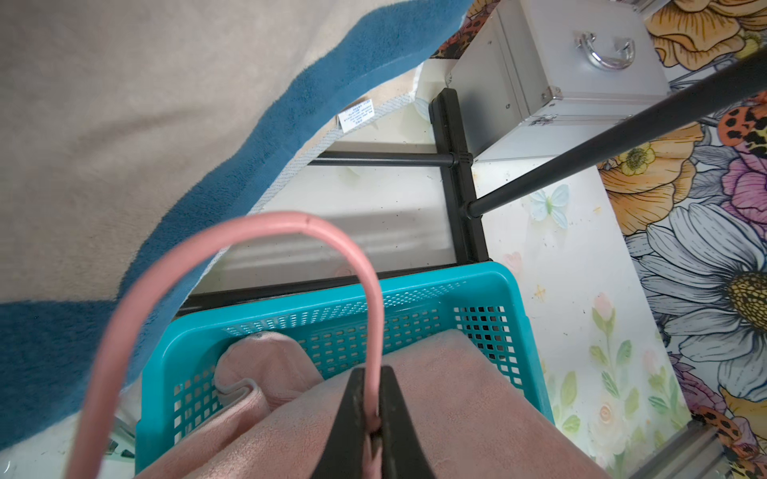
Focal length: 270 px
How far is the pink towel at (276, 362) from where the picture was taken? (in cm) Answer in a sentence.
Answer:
It's roughly 29.6 centimetres from the lens.
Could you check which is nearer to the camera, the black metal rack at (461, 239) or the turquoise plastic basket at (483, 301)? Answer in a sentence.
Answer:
That's the turquoise plastic basket.
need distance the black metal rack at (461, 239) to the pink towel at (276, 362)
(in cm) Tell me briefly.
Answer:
Estimated: 28.8 centimetres.
